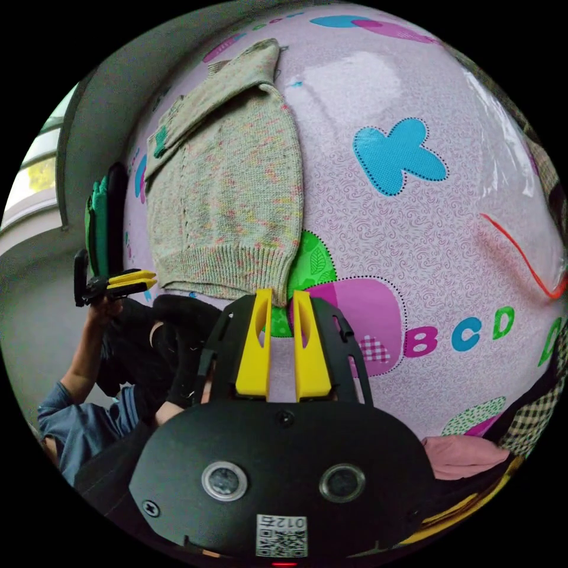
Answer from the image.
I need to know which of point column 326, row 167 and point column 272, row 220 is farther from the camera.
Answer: Point column 272, row 220.
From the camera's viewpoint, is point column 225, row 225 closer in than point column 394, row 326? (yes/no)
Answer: No.
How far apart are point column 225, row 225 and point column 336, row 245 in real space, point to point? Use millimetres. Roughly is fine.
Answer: 131 millimeters.
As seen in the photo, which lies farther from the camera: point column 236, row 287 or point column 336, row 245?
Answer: Point column 236, row 287.
